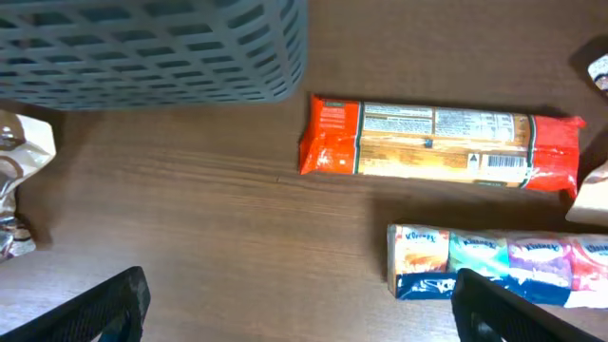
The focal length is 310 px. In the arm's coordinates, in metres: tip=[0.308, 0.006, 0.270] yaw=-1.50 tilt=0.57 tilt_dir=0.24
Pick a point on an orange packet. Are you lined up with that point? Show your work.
Orange packet: pixel (437, 142)
Spot straight below the gripper: (326, 230)
Offset right in the picture ≈ 0.123 m
Offset up in the picture ≈ 0.099 m
Picture right, in the arm's axes = (cos(yaw), sin(yaw)) = (cos(-1.50), sin(-1.50)) = (0.071, -0.997)
Picture up, in the arm's axes = (-sin(yaw), cos(yaw)) = (0.997, 0.071)
Move = offset right * picture right + offset up * picture up = 0.123 * (0.071, -0.997) + 0.099 * (0.997, 0.071) = (0.107, -0.116) m
Goal = tip + move = (0.308, 0.006) + (0.107, -0.116) = (0.415, -0.110) m
Length of the move = sqrt(0.107^2 + (-0.116)^2) = 0.158 m
Lined up (within 0.02 m)? 0.158 >= 0.02, so no
